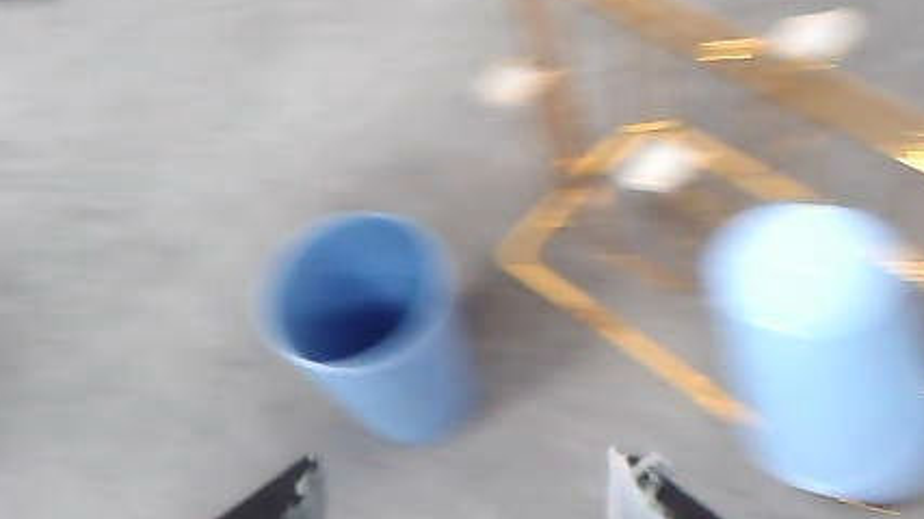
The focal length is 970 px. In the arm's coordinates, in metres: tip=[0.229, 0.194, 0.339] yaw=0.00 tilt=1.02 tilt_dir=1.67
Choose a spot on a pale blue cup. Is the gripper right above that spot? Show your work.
Pale blue cup: pixel (829, 344)
Going straight down, the gripper lands: below the image
Gap right in the image ≈ 0.093 m
Gap up in the image ≈ 0.127 m
Image right, in the arm's axes = (cos(yaw), sin(yaw)) = (cos(0.00), sin(0.00)) = (1.000, 0.000)
Image up, in the arm's axes = (-sin(yaw), cos(yaw)) = (0.000, 1.000)
Move = gap right · image right + gap up · image up = 0.093 · (1.000, 0.000) + 0.127 · (0.000, 1.000) = (0.093, 0.127) m
Goal = tip + move = (0.229, 0.194) + (0.093, 0.127) = (0.322, 0.321) m
Length of the move = √(0.093² + 0.127²) = 0.157 m
Lined up (within 0.02 m)? 0.157 ≥ 0.02, so no
